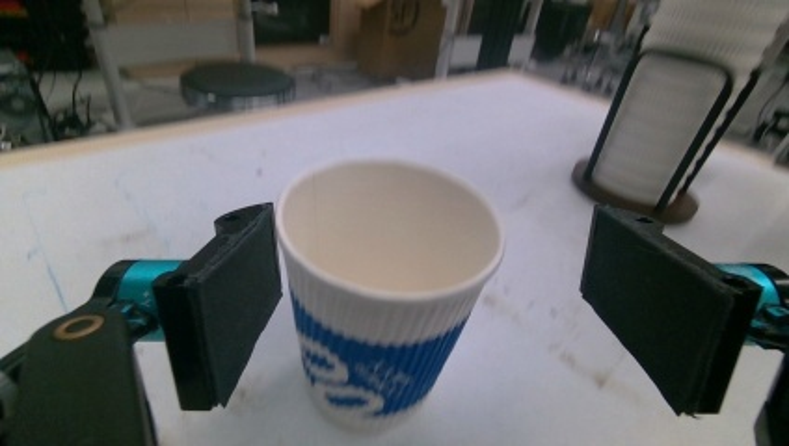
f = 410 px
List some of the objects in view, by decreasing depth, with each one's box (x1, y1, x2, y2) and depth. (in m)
1. brown cardboard box: [357, 0, 445, 78], 2.469 m
2. black round stool: [181, 61, 294, 112], 1.117 m
3. blue and white paper cup: [275, 160, 502, 429], 0.181 m

